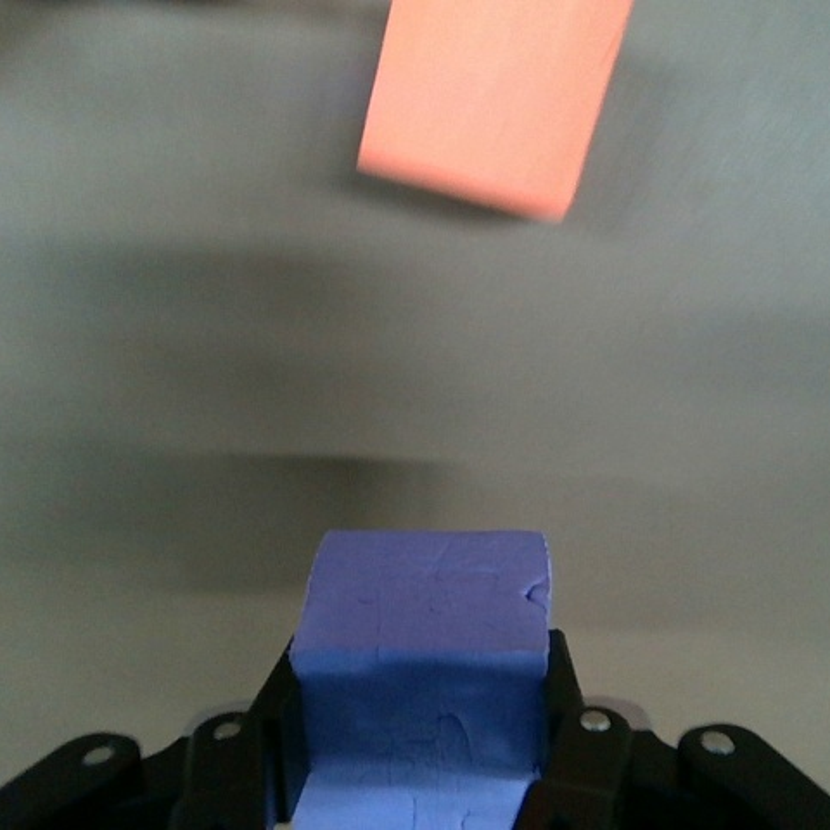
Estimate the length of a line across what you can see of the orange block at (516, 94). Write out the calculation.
True span: about 6.1 cm
Endpoints: (377, 64), (599, 113)
Apparent span = sqrt((599 - 377)^2 + (113 - 64)^2) = 227 px
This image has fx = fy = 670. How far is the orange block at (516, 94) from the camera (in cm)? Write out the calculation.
Distance = focal length * true span / apparent span = 670 * 6.1 / 227 = 18.0 cm
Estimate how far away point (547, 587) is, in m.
0.159
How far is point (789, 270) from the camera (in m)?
0.250
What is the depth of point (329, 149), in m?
0.241
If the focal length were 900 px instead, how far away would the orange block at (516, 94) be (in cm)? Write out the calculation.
Distance = focal length * true span / apparent span = 900 * 6.1 / 227 = 24.2 cm
